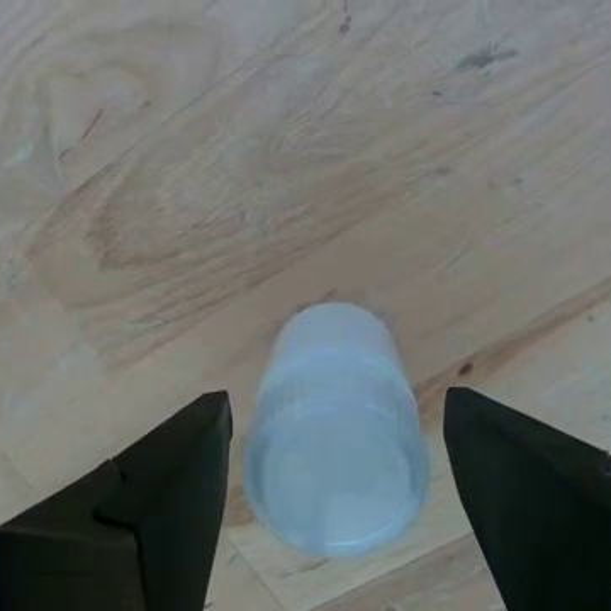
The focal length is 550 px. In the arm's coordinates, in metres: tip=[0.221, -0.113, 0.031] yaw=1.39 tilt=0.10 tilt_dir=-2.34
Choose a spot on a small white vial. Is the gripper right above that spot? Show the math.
Small white vial: at (335, 433)
Where the gripper would land: (338, 406)
Offset right in the picture ≈ 0.000 m
Offset up in the picture ≈ 0.002 m
Picture right, in the arm's axes = (cos(yaw), sin(yaw)) = (cos(1.39), sin(1.39)) = (0.180, 0.984)
Picture up, in the arm's axes = (-sin(yaw), cos(yaw)) = (-0.984, 0.180)
Move = offset right * picture right + offset up * picture up = 0.000 * (0.180, 0.984) + 0.002 * (-0.984, 0.180) = (-0.002, 0.000) m
Goal = tip + move = (0.221, -0.113) + (-0.002, 0.000) = (0.219, -0.113) m
Distance to move = sqrt((-0.002)^2 + 0.000^2) = 0.002 m
Lined up (within 0.02 m)? 0.002 < 0.02, so yes
